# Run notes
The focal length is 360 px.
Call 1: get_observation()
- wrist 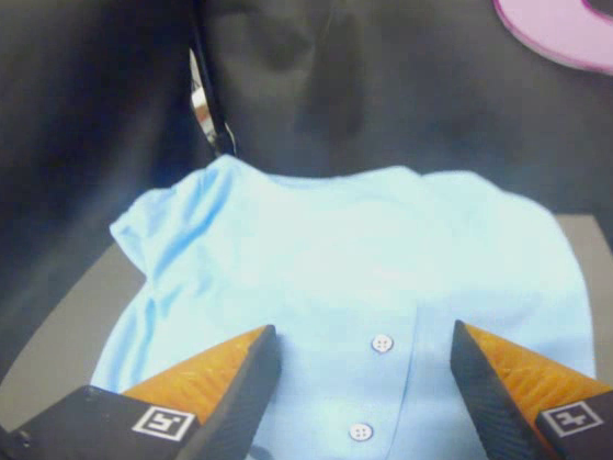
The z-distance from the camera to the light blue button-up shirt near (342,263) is 21.5 centimetres.
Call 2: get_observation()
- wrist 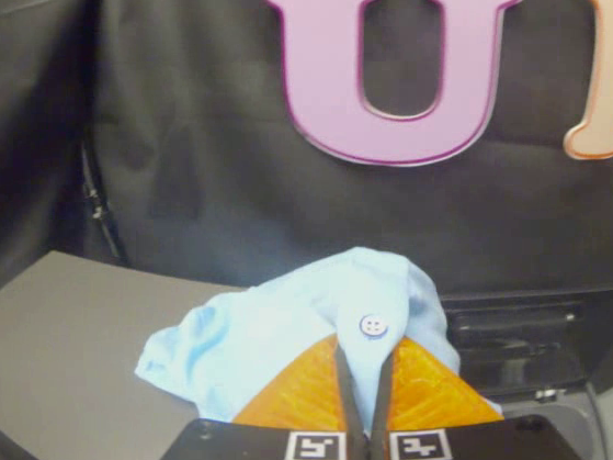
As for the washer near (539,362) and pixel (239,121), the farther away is pixel (239,121).
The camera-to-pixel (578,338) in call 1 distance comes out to 13.8 centimetres.
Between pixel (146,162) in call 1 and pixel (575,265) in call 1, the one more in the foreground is pixel (575,265) in call 1.
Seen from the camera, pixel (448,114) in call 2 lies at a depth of 38.8 centimetres.
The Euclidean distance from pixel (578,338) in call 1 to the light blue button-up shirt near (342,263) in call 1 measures 14.4 centimetres.
